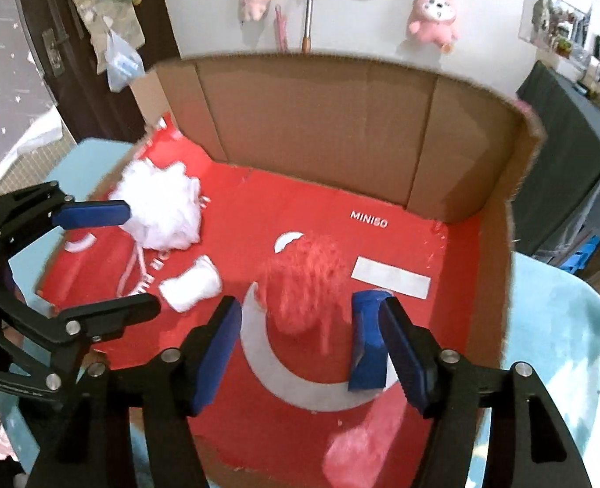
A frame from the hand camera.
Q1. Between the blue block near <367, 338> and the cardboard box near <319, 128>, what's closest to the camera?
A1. The blue block is nearer.

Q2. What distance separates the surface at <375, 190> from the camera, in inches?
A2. I'd say 9.6 inches.

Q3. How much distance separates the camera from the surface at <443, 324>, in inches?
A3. 7.0 inches.

